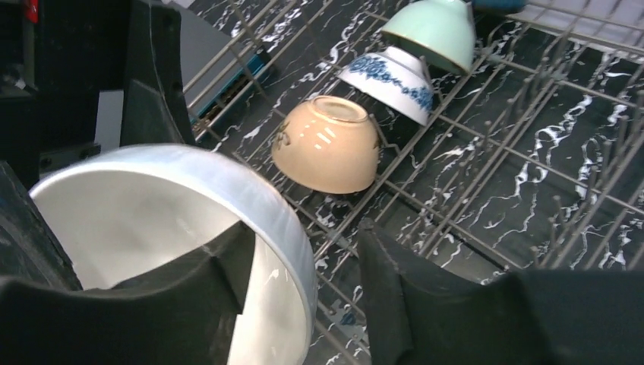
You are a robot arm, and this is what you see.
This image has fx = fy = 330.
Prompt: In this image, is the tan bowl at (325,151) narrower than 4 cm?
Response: No

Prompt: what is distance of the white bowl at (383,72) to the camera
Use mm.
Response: 335 mm

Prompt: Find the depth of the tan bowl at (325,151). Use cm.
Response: 30.7 cm

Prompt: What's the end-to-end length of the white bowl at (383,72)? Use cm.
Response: 9.1 cm

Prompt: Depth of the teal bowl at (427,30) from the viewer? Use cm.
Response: 35.7 cm

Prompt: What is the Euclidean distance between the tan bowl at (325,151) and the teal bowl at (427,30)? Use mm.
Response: 185 mm

